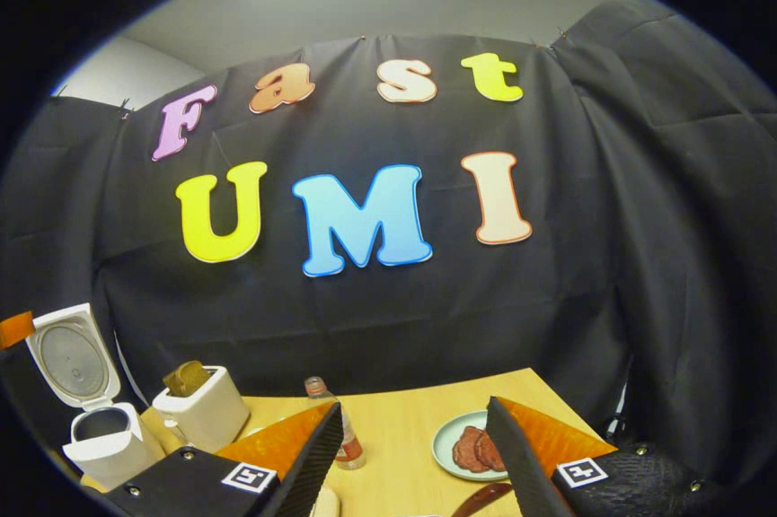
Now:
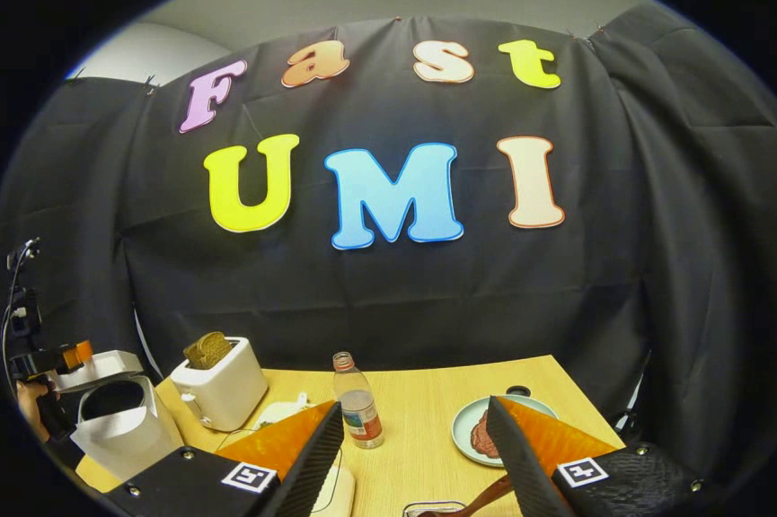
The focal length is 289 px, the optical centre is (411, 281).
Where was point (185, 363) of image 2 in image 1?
[166, 392]
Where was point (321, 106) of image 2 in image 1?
[287, 132]
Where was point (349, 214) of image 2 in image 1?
[319, 240]
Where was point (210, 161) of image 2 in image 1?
[182, 190]
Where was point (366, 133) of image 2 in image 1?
[332, 157]
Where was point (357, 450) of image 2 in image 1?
[340, 471]
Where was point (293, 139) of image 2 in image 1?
[261, 167]
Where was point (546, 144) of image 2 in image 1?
[510, 159]
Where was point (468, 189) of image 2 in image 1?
[435, 209]
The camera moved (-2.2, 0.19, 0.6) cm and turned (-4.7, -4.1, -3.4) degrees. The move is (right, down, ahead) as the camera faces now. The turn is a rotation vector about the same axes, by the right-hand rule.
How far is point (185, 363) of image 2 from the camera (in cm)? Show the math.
Same point in image 1: (166, 392)
Lens distortion: too large to triangulate
Estimated depth ≈ 44.7 cm
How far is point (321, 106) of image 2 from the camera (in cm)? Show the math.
Same point in image 1: (287, 132)
Lens distortion: too large to triangulate
Estimated depth ≈ 65.6 cm
